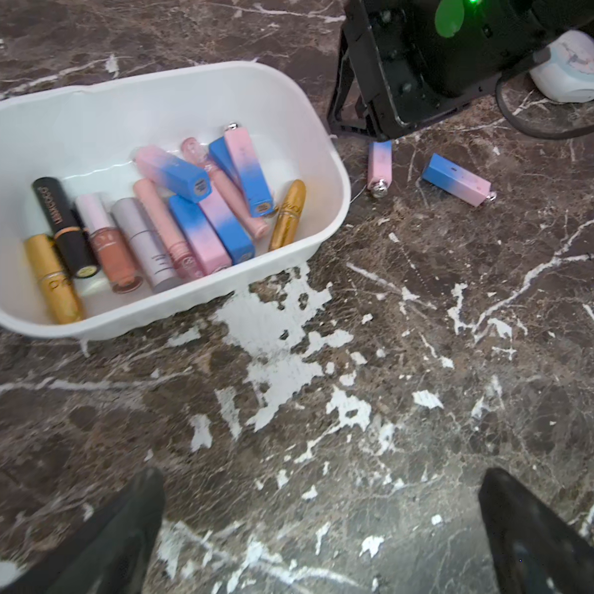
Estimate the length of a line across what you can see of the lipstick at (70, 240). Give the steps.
Real span ≈ 8.2 cm
Edge pixels: (43, 177), (86, 277)
Apparent span = √((86 - 43)² + (277 - 177)²) = 109 px
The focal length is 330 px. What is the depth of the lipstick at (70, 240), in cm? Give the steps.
Depth = focal length · real span / apparent span = 330 · 8.2 / 109 = 24.8 cm
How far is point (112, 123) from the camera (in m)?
0.264
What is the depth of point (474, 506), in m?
0.264
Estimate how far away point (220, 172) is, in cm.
29.5
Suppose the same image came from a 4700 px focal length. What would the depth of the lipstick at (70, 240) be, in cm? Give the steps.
Depth = focal length · real span / apparent span = 4700 · 8.2 / 109 = 353.6 cm
